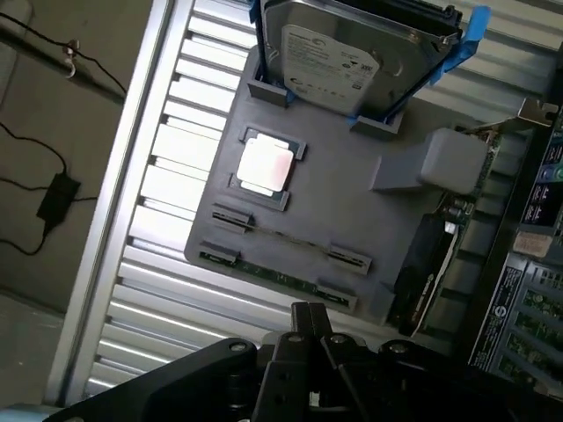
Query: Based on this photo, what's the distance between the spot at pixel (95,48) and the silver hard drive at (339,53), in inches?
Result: 51 in
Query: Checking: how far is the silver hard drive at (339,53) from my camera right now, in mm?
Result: 200 mm
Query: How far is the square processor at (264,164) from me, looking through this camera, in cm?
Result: 30 cm
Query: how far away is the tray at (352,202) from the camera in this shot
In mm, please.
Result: 314 mm
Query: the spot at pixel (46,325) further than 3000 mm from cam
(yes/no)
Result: no
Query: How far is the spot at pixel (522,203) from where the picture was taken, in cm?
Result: 30 cm
